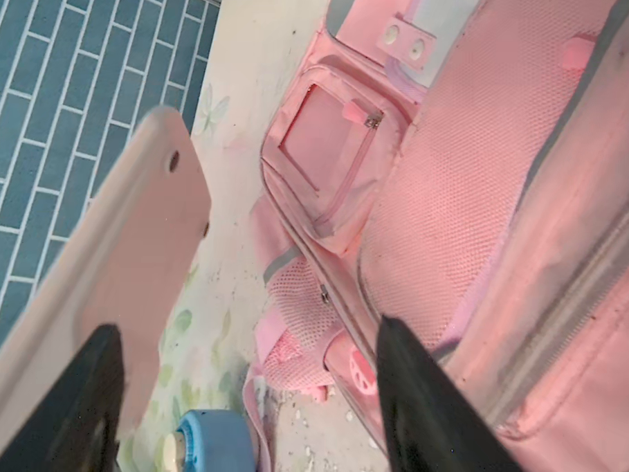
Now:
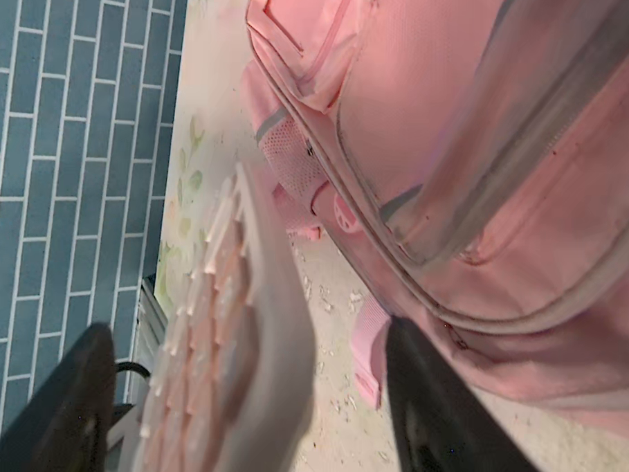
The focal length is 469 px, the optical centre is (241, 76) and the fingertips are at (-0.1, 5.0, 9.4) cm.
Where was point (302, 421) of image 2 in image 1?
out of view
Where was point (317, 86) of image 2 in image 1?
[336, 228]
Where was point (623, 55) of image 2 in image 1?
out of view
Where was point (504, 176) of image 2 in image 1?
[550, 338]
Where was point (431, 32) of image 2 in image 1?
[457, 185]
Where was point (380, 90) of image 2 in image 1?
[404, 238]
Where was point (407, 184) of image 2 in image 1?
[439, 339]
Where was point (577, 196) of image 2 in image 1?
[623, 367]
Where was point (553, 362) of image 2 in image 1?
out of view
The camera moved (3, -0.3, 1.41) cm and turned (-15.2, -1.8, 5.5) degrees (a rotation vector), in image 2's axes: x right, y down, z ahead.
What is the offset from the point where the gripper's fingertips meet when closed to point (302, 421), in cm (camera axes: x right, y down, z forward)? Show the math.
In image 1: out of view, so can't triangulate
Estimated depth ≈ 7.9 cm
Right of the camera ≈ 1.0 cm
Down from the camera ≈ 5.5 cm
From the fingertips = (right, down, depth) - fingertips = (1.0, 5.5, 7.9) - (-0.1, 5.0, 9.4) = (1.1, 0.5, -1.5) cm
Would the fingertips close on that exact spot? yes
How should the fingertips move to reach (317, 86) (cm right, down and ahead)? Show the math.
In image 1: (336, 228)
Lens distortion: small
Corrected for the turn = (336, 228) rotated by (15.2, 1.8, -5.5) degrees = (355, 89)
Shift in x = 355 - 317 = 38 px
Pixels from centre = 355 - 241 = 114 px
Depth = (focal length × move right - pixels from centre × move ahead) / shift = (469 × 3 - 114 × 1.41) / 38 = (1407 - 160.74) / 38 = 1246.26 / 38 = 32.8 cm
Right of the camera = (x - centre x) × depth / focal length = (317 - 241) × 32.8 / 469 = 5.3 cm
Down from the camera = (y - centre y) × depth / focal length = (86 - 76) × 32.8 / 469 = 0.7 cm
From the fingertips = (right, down, depth) - fingertips = (5.3, 0.7, 32.8) - (-0.1, 5.0, 9.4) = (5.4, -4.3, 23.4) cm
Would the fingertips close on that exact spot? no
